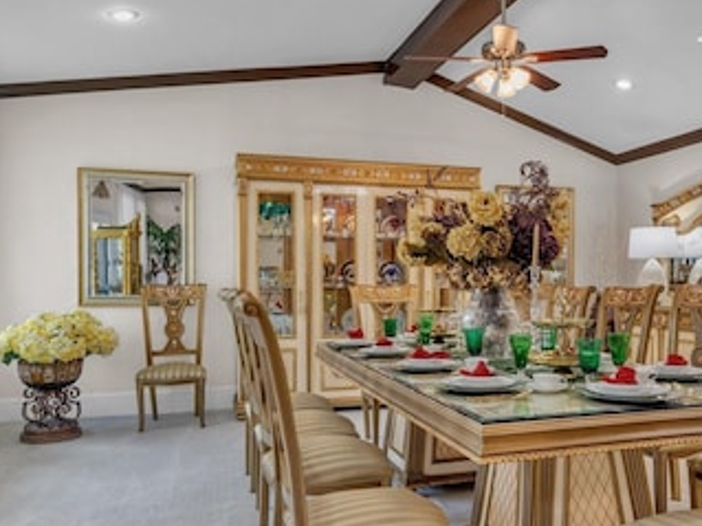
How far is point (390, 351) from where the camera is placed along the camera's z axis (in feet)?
9.24

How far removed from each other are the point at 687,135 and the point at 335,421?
13.7ft

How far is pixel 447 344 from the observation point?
303 centimetres

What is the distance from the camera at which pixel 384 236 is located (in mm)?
5675

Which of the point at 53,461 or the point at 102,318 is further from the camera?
the point at 102,318

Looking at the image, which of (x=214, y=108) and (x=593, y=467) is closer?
(x=593, y=467)

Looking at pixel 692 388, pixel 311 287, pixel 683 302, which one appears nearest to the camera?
pixel 692 388

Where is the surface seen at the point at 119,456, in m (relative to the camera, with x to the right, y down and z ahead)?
(-1.34, 1.14, 4.30)

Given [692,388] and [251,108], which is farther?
[251,108]

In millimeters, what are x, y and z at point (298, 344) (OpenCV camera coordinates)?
(-390, 635, 5509)

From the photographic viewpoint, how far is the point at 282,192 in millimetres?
5532

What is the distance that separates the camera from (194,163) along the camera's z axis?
5.57m

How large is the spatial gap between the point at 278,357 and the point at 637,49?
12.4 ft

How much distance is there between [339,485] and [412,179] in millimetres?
3676

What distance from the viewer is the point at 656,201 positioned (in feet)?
19.5

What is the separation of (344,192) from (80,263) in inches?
80.2

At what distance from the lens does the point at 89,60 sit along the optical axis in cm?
483

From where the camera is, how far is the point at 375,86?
233 inches

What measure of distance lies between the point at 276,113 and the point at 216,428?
8.18ft

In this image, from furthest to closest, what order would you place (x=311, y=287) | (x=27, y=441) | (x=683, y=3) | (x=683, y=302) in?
(x=311, y=287)
(x=27, y=441)
(x=683, y=3)
(x=683, y=302)

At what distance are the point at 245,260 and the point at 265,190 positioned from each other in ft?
1.87

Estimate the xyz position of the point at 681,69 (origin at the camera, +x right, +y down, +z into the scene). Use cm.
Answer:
(229, -134, 454)

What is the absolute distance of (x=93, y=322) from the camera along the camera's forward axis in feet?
15.9
